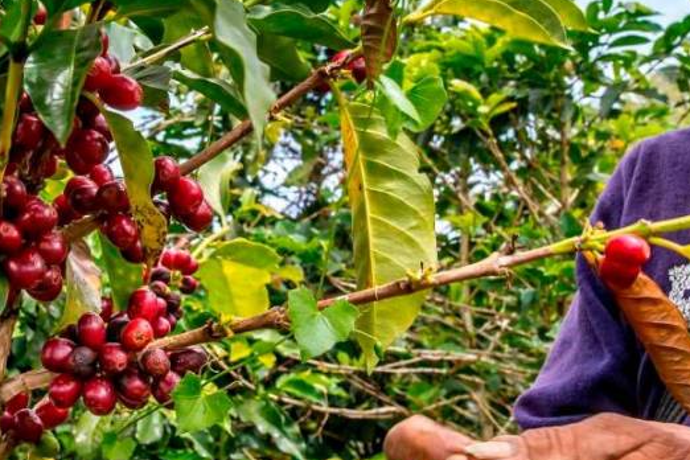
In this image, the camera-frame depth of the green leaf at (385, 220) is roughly eighty-seven centimetres.
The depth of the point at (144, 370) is seventy-seven centimetres.
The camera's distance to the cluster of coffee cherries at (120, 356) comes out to seventy-six centimetres.
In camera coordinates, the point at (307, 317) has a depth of seventy-nine centimetres.
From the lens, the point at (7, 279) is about seventy-two centimetres away.
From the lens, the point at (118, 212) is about seventy-six centimetres away.
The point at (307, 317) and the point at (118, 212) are twelve centimetres apart.
